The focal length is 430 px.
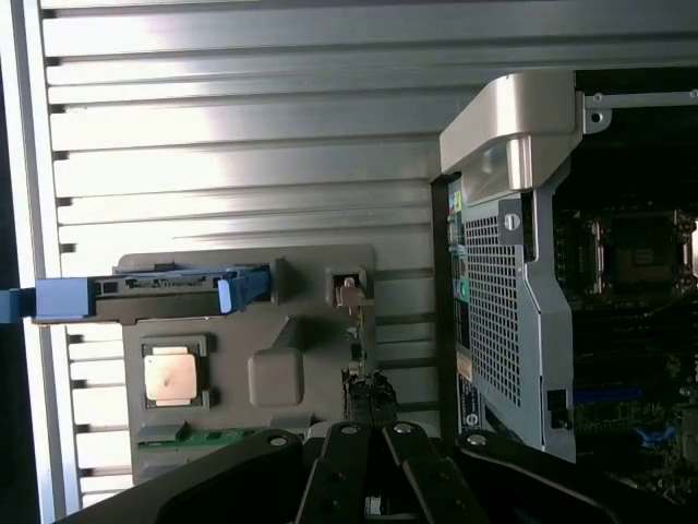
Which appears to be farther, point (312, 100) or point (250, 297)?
point (312, 100)

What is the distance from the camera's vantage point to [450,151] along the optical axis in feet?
0.968

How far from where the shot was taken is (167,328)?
365 millimetres

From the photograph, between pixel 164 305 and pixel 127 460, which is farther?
pixel 127 460

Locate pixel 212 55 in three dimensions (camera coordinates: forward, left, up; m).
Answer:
(0.368, 0.117, 0.183)

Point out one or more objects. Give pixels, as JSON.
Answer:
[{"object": "gpu", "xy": [360, 386]}]

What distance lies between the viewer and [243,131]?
1.217ft

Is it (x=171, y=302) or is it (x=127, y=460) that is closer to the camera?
(x=171, y=302)

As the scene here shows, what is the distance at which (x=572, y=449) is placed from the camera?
0.215 metres

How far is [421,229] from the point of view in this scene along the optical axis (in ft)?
1.241

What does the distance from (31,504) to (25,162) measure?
30.6cm

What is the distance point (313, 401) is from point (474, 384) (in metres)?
0.140

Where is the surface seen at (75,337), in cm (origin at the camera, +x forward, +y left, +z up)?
(37.5, 24.0, -6.2)

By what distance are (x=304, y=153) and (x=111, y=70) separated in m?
0.182

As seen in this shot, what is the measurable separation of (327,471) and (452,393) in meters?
0.305

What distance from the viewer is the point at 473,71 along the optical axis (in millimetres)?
372

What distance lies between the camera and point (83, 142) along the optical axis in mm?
369

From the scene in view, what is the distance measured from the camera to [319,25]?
368mm
